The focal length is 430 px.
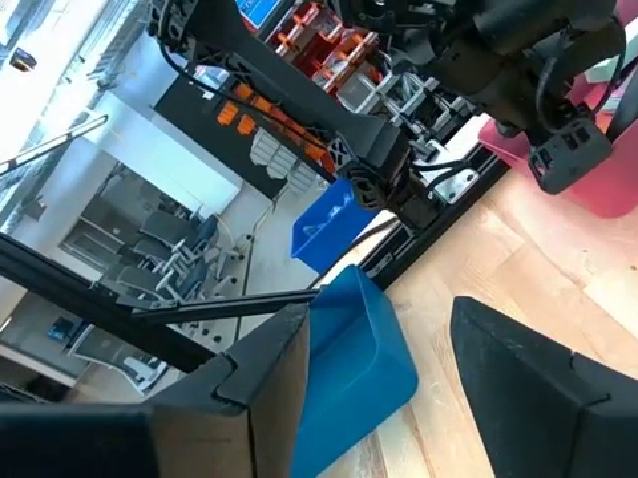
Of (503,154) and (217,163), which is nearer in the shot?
(503,154)

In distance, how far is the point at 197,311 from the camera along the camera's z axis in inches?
22.28

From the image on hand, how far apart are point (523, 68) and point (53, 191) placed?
513.2cm

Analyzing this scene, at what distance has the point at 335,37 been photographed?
199.6 cm

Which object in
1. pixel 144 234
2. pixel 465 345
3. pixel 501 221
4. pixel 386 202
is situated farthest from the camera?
pixel 144 234

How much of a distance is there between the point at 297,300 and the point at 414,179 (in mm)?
218

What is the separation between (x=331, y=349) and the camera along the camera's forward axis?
22.70 inches

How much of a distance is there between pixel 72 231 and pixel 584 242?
5.147 m

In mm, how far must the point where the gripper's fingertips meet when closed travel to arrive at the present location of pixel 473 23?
265

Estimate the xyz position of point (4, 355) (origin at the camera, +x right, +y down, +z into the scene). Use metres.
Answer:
(-2.945, 1.091, 4.132)

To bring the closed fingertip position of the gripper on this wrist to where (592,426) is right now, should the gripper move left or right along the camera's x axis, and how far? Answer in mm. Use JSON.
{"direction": "right", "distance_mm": 20}

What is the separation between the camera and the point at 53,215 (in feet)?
15.107

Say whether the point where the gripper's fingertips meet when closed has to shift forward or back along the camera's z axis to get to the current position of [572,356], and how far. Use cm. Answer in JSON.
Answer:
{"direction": "back", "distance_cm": 3.8}

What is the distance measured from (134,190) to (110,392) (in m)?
2.077

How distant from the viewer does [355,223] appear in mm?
2372

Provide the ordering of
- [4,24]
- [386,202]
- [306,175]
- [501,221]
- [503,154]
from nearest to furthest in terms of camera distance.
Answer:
[503,154], [501,221], [386,202], [306,175], [4,24]

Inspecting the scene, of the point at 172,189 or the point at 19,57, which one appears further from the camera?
the point at 172,189

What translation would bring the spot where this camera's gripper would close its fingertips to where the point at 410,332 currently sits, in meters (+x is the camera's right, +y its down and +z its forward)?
(0.088, 0.087, 0.376)

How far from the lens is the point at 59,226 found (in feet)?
15.211

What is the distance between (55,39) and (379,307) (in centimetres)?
444.1

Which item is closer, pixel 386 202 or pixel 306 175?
pixel 386 202

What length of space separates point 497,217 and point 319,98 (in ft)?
0.787

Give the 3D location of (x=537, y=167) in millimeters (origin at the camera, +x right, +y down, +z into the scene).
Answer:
(175, -57, 337)

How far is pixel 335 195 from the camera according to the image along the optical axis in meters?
2.564

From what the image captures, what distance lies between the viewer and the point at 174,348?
1.958ft

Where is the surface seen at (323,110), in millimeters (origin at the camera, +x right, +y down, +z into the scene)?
(6, -142, 479)

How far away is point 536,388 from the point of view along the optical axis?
6.7cm
